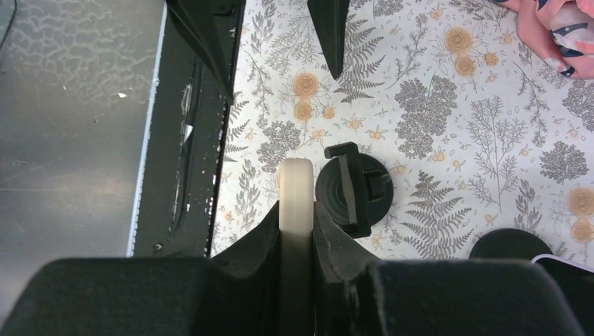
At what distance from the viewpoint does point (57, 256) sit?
0.485 meters

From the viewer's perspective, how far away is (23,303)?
32mm

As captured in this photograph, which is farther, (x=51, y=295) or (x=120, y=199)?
(x=120, y=199)

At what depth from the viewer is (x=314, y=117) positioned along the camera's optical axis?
0.463 meters

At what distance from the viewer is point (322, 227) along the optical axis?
0.105m

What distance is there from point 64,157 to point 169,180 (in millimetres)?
189

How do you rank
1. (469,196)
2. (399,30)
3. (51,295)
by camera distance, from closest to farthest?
(51,295) < (469,196) < (399,30)

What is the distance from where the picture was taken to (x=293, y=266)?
0.102 metres

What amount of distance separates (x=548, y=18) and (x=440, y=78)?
139 mm

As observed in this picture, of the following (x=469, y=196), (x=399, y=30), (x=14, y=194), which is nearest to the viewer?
(x=469, y=196)

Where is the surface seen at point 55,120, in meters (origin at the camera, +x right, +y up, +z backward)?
(-0.411, 0.087, -0.504)

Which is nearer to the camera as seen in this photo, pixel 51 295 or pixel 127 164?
pixel 51 295

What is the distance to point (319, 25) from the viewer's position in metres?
0.246

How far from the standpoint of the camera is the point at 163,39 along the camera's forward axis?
0.495 m

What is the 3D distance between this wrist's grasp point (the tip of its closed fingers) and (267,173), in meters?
0.319

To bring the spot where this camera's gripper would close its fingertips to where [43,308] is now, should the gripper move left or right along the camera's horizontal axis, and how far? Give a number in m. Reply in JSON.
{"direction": "left", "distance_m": 0.026}

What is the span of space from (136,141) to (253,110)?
197 mm

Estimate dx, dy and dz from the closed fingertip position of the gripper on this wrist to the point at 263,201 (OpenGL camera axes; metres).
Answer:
(-0.055, -0.028, -0.312)

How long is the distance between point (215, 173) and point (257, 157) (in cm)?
7.1

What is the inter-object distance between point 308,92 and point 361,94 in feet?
0.266

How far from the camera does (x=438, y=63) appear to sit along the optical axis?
45.1 centimetres

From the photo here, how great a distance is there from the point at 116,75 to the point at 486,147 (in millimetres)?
592

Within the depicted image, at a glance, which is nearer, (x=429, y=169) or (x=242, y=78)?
(x=429, y=169)

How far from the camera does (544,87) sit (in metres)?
0.433

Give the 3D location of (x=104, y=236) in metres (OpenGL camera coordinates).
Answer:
(-0.312, -0.105, -0.479)

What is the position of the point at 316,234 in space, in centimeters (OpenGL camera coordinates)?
(0.5, -2.1, -10.0)

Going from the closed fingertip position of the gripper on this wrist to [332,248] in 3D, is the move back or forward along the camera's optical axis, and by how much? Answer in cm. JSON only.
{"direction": "back", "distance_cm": 6.3}
